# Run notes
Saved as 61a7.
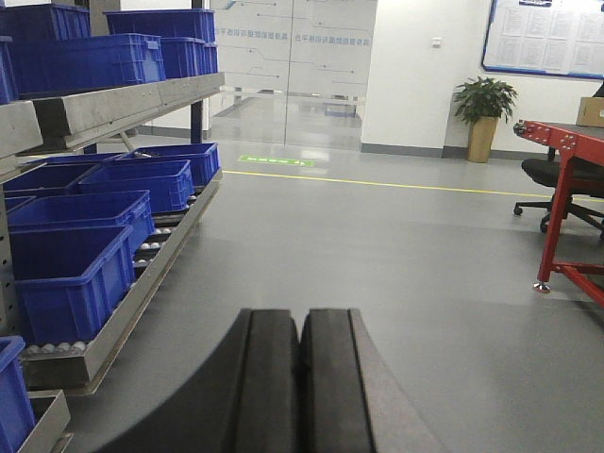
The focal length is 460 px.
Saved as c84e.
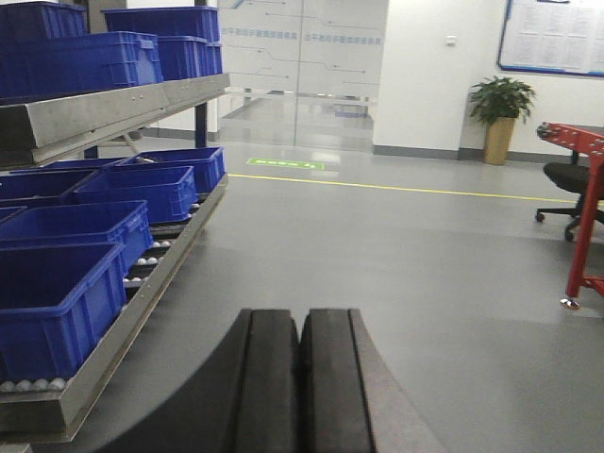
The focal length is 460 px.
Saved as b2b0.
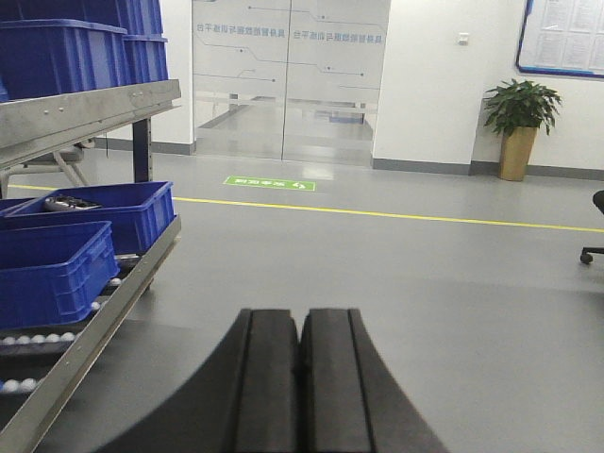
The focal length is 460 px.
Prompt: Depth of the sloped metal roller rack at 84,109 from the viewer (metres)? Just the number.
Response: 1.00

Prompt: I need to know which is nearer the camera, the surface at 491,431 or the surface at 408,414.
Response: surface at 408,414

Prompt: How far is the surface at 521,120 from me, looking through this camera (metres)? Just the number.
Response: 4.27

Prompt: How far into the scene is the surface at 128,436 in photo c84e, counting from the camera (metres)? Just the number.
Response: 0.08

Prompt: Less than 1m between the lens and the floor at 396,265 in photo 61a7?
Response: nope

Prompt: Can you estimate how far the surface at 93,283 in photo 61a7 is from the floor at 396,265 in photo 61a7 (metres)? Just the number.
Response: 1.71

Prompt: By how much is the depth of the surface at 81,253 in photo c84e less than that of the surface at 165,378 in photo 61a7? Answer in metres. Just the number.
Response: 0.27

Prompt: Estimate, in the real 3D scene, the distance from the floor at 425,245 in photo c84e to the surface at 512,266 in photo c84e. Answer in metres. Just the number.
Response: 0.48

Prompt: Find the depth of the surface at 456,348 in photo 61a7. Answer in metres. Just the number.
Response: 1.78

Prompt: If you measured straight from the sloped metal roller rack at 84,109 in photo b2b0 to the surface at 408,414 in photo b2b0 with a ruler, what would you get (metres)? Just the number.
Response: 1.07

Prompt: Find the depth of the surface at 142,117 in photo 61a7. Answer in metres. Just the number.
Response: 1.30

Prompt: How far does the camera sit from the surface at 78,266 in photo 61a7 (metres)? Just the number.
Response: 1.38

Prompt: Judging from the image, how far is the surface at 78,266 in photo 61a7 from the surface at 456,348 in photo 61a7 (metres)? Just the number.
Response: 1.38

